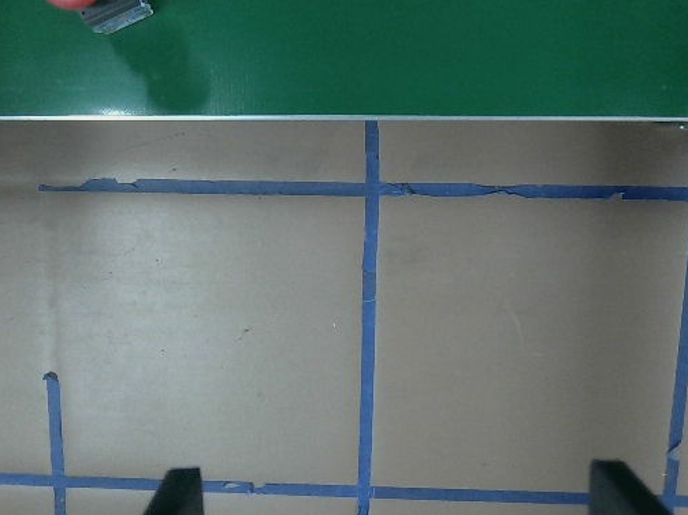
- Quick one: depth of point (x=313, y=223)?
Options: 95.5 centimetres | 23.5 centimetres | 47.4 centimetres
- 47.4 centimetres
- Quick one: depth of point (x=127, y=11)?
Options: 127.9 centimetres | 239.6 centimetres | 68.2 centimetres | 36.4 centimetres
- 36.4 centimetres
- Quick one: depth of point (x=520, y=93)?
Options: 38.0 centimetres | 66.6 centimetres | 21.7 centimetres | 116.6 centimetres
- 38.0 centimetres
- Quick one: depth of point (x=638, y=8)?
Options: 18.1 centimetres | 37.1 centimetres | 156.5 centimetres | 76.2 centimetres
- 37.1 centimetres
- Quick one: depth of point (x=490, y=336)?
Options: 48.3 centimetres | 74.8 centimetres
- 48.3 centimetres
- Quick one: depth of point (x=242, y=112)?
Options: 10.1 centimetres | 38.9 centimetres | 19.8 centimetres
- 38.9 centimetres
